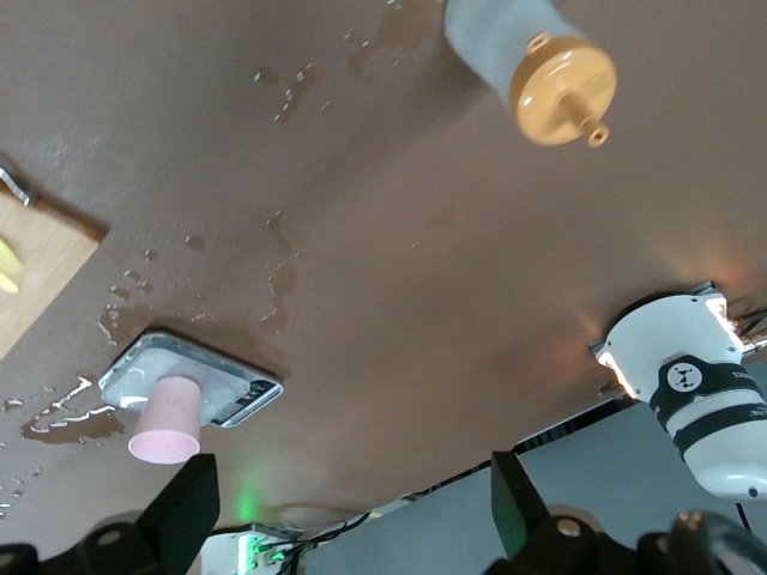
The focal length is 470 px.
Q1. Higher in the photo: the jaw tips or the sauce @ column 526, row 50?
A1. the sauce @ column 526, row 50

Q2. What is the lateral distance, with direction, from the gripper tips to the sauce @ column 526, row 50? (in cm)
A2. right: 8.8 centimetres

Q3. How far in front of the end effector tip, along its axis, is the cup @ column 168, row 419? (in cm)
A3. approx. 34.6 centimetres

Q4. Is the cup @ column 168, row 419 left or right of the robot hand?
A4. left

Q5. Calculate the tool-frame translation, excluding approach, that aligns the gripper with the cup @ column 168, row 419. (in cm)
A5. left: 23.2 centimetres and down: 12.8 centimetres

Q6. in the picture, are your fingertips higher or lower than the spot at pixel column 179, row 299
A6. lower

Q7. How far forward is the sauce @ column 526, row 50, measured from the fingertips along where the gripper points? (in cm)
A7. approx. 10.6 centimetres

